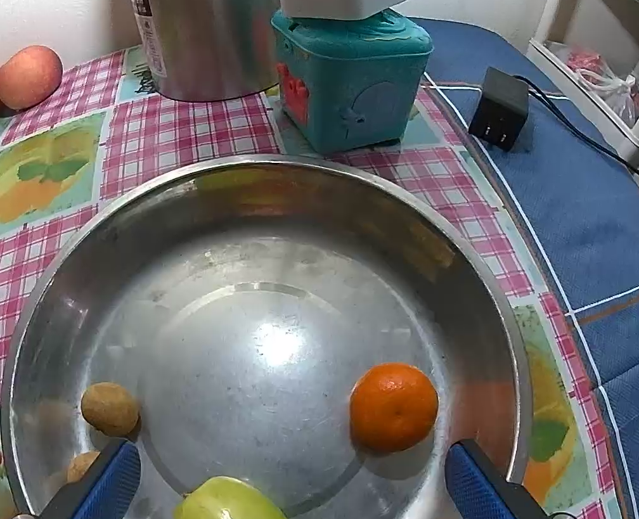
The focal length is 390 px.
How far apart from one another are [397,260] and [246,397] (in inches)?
3.94

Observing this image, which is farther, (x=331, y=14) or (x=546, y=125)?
(x=546, y=125)

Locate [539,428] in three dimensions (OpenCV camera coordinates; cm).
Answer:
(11.5, 7.9, 16.2)

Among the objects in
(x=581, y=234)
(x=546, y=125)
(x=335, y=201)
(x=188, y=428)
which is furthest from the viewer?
(x=546, y=125)

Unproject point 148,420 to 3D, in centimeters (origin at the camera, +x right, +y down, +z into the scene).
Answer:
(-7.9, 7.2, 15.5)

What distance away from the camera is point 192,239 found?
20.2 centimetres

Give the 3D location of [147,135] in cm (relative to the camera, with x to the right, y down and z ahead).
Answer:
(-12.4, -9.8, 26.0)

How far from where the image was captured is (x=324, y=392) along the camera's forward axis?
0.168 meters

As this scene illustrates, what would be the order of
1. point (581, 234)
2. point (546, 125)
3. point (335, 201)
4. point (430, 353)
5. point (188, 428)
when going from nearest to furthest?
point (188, 428) → point (430, 353) → point (335, 201) → point (581, 234) → point (546, 125)

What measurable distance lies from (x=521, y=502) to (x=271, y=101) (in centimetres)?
29.4

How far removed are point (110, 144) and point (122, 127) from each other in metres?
0.022

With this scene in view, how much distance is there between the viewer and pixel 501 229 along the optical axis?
0.229 m

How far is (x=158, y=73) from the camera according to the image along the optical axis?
27.6cm

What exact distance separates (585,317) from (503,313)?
9.4 cm

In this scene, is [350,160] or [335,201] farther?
[350,160]

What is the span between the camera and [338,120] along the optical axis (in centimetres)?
22.5

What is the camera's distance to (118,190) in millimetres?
230

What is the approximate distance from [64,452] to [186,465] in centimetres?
6.1

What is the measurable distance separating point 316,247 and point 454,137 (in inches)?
6.08

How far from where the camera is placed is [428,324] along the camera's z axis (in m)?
0.184

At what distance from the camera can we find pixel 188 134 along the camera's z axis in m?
0.260

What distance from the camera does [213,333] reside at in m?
0.181
